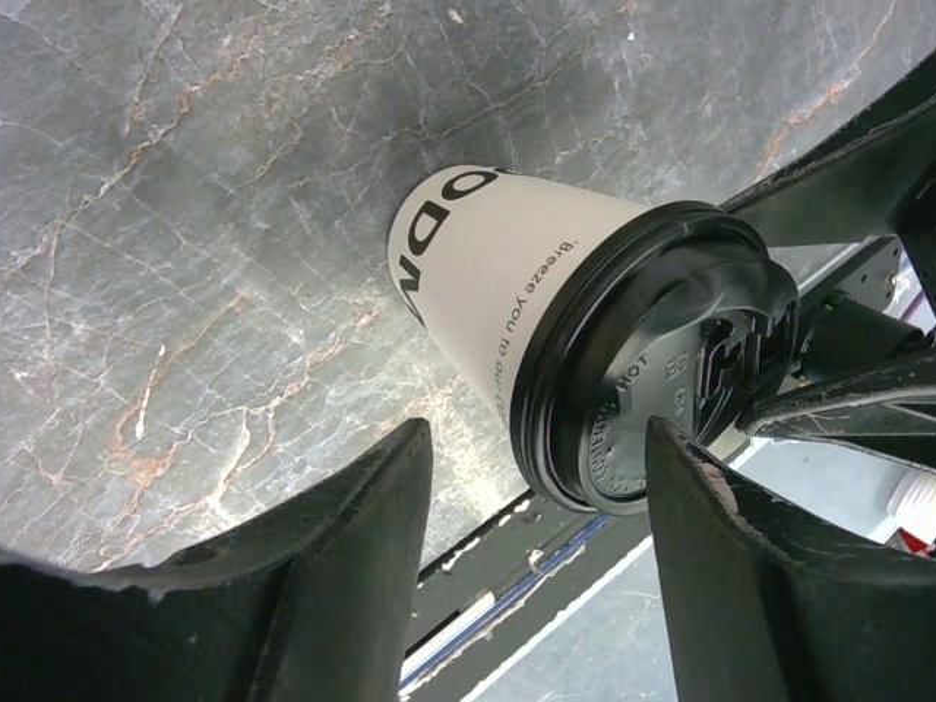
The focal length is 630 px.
Determine the physical width of the black lid. In centimetres, please. Reply in plain English.
=> It's about 8.2 centimetres across.
how far away is the black lid from the camera in this shot
In centimetres, please. Reply in plain English.
=> Somewhere near 14.2 centimetres.
